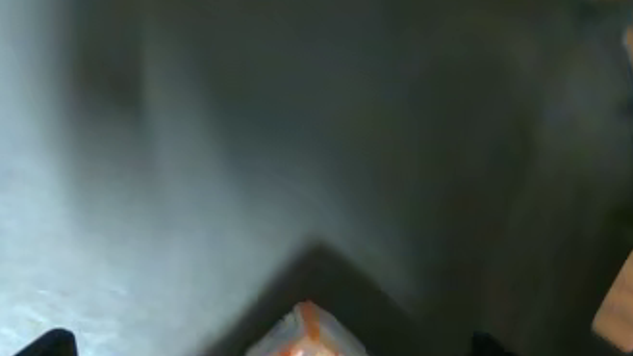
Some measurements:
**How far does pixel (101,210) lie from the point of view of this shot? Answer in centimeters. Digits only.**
13.7

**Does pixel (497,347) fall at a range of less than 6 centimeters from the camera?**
No

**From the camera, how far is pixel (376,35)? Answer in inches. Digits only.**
5.6

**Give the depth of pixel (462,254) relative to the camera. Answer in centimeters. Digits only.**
15.7

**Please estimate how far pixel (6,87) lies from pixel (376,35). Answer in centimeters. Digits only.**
8.1

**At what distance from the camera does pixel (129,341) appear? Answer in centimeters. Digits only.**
14.4

